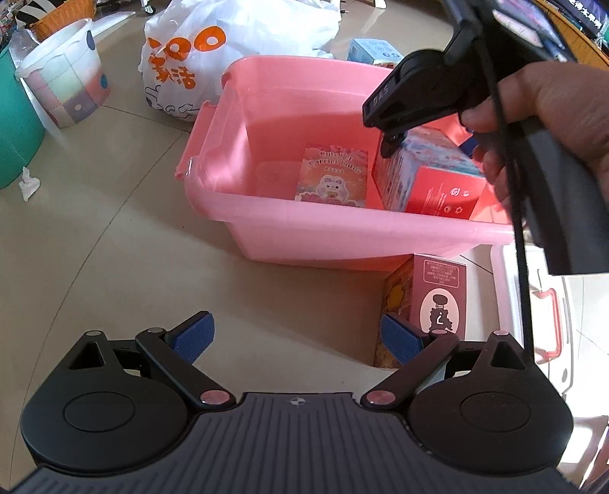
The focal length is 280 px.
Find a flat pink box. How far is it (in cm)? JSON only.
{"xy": [331, 177], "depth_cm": 28.1}
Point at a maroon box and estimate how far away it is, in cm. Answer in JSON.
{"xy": [430, 293], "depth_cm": 23.4}
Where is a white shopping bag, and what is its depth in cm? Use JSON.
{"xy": [213, 49], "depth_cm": 27.7}
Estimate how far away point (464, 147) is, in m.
0.224
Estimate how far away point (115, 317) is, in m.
0.285
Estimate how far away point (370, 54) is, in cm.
36.3
